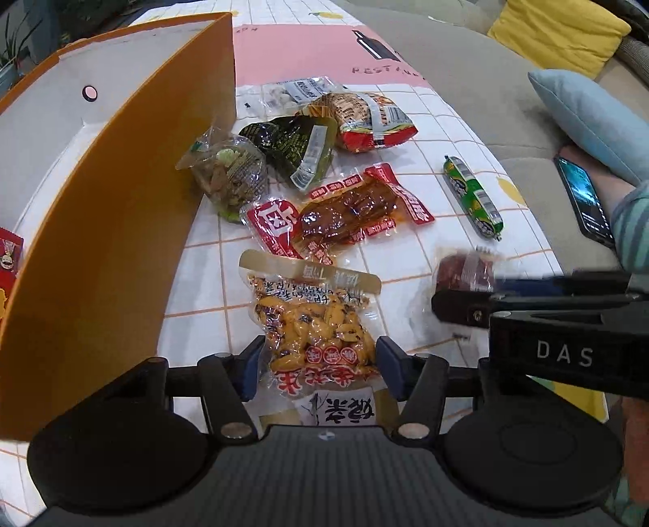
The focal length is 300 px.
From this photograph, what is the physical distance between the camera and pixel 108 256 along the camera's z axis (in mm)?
102

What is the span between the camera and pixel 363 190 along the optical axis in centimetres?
21.6

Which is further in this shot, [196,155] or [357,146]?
[357,146]

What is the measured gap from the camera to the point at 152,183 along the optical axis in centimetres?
13.1

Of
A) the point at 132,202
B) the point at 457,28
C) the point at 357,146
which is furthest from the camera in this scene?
the point at 457,28

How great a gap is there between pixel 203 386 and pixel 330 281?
0.09m

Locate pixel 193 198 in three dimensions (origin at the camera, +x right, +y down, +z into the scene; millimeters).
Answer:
(-92, -51, 192)

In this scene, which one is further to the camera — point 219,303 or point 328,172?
point 328,172

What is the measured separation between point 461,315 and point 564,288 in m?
0.07

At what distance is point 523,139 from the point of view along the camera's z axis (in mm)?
349

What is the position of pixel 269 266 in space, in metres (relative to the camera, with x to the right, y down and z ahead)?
(-0.029, -0.003, 0.155)

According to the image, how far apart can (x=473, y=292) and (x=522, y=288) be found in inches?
1.74

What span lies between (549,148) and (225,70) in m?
0.47

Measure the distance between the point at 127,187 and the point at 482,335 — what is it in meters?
0.23

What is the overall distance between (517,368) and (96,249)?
15.9cm

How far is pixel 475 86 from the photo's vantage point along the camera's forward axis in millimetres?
398

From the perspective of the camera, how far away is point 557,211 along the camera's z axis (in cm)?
28.3

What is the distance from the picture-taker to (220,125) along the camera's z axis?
0.22 meters

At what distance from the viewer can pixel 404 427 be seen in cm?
6.2

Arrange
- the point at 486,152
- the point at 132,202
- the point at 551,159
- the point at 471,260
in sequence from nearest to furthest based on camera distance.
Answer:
the point at 132,202
the point at 471,260
the point at 486,152
the point at 551,159

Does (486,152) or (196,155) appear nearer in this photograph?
(196,155)

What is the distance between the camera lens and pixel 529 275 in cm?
22.2

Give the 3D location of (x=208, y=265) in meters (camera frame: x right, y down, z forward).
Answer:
(-0.077, -0.004, 0.188)
